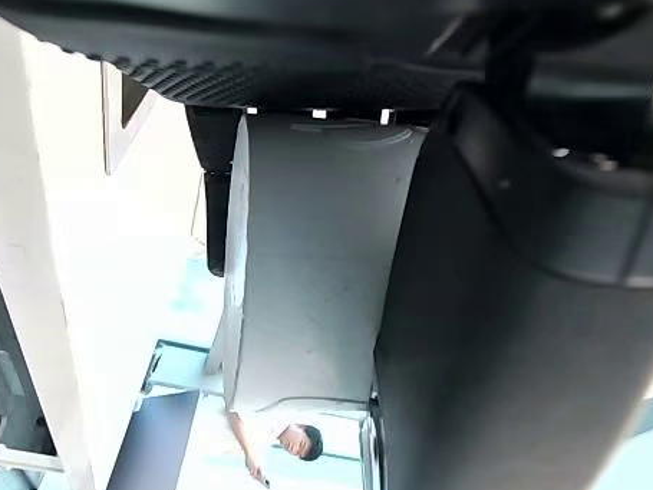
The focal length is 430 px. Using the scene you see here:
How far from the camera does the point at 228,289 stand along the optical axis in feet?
0.308

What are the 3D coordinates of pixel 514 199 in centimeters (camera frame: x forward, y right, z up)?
(4.3, 1.9, 0.5)

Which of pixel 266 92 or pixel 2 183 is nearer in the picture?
pixel 266 92

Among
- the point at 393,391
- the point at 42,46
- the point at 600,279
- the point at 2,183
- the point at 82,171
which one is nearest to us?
the point at 600,279

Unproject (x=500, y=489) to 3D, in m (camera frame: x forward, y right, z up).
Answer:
(0.058, 0.023, -0.033)

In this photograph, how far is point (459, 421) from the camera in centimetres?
5.5

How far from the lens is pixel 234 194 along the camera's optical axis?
0.093m

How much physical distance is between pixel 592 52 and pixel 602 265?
22mm

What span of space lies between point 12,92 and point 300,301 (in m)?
0.174

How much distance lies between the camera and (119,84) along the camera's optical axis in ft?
0.875

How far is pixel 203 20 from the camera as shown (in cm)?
4.9

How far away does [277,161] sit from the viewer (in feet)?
0.241

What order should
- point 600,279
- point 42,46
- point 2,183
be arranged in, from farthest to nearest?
point 2,183, point 42,46, point 600,279

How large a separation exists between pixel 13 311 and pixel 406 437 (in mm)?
325

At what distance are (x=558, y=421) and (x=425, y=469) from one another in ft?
0.065

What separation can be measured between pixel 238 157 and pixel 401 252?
4.0 cm

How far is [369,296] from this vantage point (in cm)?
7.5

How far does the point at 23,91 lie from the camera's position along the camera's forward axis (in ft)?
0.561

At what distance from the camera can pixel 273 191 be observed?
0.236 ft

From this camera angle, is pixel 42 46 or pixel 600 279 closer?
pixel 600 279

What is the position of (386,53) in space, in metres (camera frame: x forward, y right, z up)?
(0.053, 0.008, 0.024)

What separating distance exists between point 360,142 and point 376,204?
1.2 cm

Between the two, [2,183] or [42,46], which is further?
[2,183]
